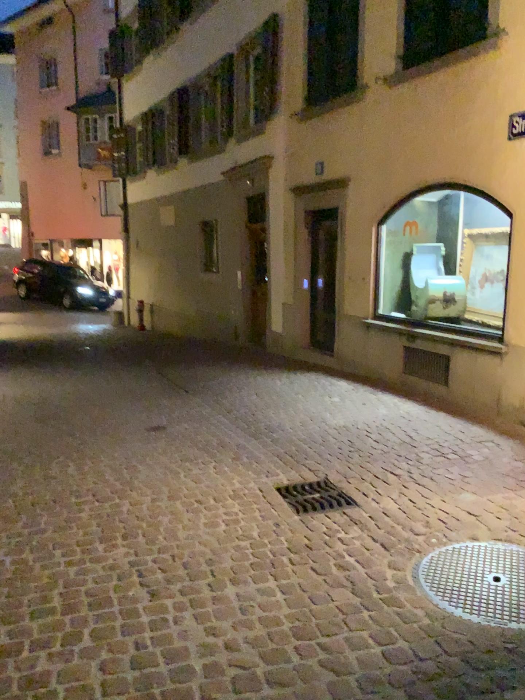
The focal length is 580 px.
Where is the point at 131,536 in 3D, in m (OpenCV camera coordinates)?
(-0.67, 0.99, 2.96)

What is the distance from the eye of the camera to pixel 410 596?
7.95ft

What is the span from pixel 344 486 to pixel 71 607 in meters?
1.88

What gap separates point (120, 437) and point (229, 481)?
129 cm

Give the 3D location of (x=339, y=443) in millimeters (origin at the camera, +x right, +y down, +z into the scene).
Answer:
(607, 787, 4527)

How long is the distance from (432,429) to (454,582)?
2.31 metres

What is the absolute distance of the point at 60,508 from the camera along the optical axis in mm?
3299

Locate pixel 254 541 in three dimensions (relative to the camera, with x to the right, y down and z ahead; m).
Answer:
(-0.04, 1.01, 2.93)

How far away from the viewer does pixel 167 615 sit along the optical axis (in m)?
2.27

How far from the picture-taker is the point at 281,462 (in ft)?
13.7

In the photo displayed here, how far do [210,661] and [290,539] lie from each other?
3.28ft

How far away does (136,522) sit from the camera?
3.13m

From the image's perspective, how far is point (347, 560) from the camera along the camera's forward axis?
273cm

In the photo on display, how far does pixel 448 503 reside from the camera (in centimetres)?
336

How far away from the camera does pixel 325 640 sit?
2137 millimetres

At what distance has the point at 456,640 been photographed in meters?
2.14
